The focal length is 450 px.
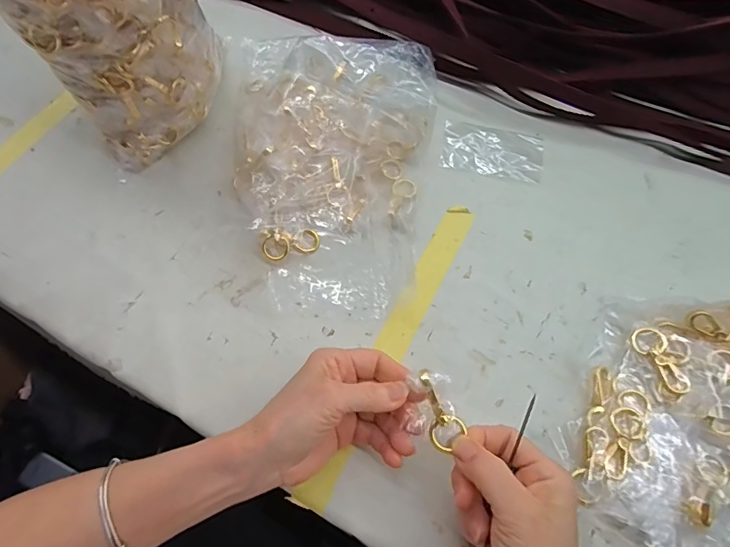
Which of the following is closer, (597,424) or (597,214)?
(597,424)

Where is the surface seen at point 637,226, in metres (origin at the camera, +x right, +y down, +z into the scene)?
(0.231, -0.040, 0.410)

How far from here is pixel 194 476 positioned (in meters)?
0.263

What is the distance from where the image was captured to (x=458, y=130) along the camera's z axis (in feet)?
1.425

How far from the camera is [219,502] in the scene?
271 millimetres

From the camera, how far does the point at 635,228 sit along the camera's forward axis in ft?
1.342

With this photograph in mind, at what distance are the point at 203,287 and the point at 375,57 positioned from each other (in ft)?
0.860

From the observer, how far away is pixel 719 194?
42.4 cm

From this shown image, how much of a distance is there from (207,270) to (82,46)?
181 mm

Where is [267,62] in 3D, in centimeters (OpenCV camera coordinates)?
(-9.3, -19.9, 42.1)

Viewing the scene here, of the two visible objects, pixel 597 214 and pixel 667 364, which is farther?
pixel 597 214

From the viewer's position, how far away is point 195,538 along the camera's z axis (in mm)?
454

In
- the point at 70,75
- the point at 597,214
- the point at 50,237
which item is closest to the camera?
the point at 70,75

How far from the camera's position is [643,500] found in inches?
12.20

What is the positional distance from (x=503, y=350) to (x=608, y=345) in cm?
7.9

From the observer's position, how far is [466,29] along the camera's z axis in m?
0.444

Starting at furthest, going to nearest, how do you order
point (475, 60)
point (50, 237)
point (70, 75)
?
point (475, 60) → point (50, 237) → point (70, 75)

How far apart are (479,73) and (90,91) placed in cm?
35.4

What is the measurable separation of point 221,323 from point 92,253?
5.09 inches

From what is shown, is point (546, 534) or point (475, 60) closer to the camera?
point (546, 534)

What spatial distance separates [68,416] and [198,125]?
1.592 ft

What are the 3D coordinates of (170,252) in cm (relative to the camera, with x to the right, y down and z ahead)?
(-16.6, -1.8, 37.3)

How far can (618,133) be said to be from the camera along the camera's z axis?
452mm
